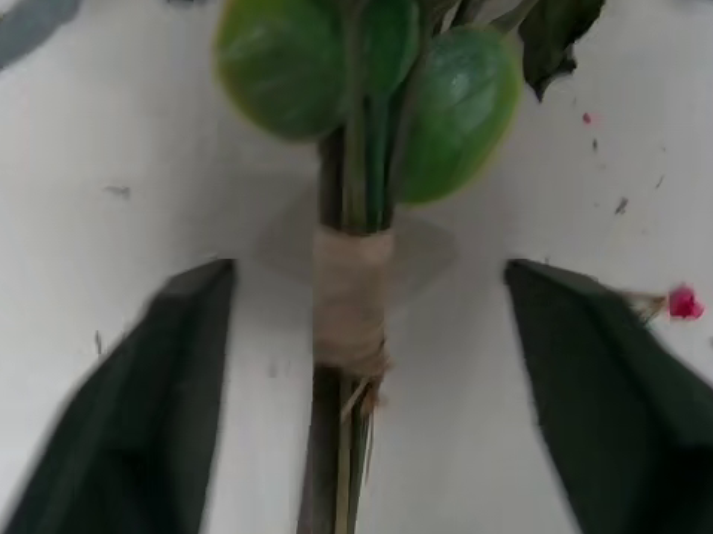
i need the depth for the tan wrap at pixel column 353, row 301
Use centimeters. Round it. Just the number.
9

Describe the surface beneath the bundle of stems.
A plain white or light grey surface

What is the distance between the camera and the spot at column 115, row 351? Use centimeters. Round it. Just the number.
7

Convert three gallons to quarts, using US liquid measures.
Three US gallons equal 12 quarts.

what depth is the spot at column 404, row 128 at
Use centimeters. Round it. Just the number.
9

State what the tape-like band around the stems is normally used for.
Holding the stems together

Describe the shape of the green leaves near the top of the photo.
The green leaves are broad and rounded, roughly oval.

